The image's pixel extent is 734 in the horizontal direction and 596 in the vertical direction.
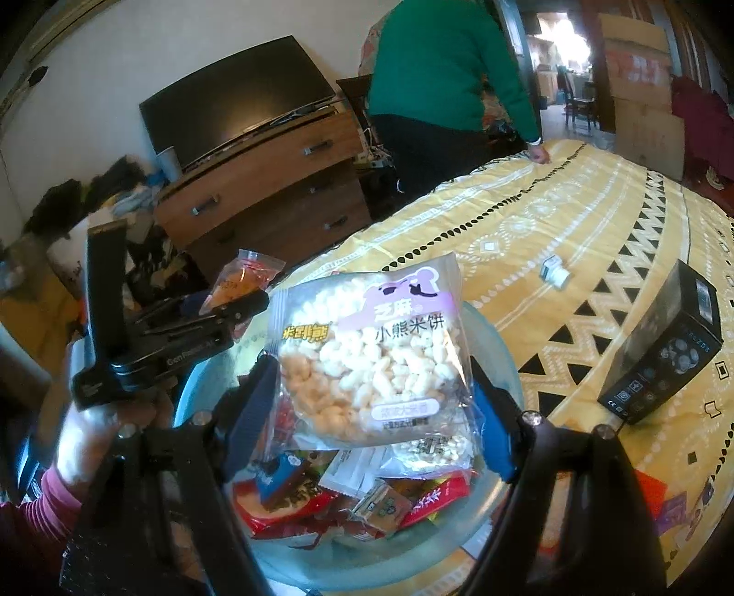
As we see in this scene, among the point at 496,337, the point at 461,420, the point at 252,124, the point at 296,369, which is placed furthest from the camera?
the point at 252,124

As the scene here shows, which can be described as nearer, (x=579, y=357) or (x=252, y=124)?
(x=579, y=357)

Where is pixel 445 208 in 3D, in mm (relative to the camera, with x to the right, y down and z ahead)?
(196, -196, 627)

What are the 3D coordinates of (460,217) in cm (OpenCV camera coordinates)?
(22.1, -16.8, 59.5)

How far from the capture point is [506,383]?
21.1cm

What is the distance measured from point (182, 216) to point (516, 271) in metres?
0.961

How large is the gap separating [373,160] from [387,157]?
0.070m

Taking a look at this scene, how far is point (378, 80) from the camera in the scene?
689 millimetres

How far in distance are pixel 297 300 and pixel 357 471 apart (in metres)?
0.157

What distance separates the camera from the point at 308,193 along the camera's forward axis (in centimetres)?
109.7

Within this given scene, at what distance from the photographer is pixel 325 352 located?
114 mm

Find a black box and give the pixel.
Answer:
(665, 353)

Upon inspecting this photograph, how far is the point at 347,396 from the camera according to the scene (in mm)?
104

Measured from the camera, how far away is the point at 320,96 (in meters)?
1.069

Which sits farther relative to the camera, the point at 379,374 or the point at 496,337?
the point at 496,337

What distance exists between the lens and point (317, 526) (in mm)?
175

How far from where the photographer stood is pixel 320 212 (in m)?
1.169

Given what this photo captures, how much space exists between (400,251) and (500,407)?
497 millimetres

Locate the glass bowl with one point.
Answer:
(500, 349)
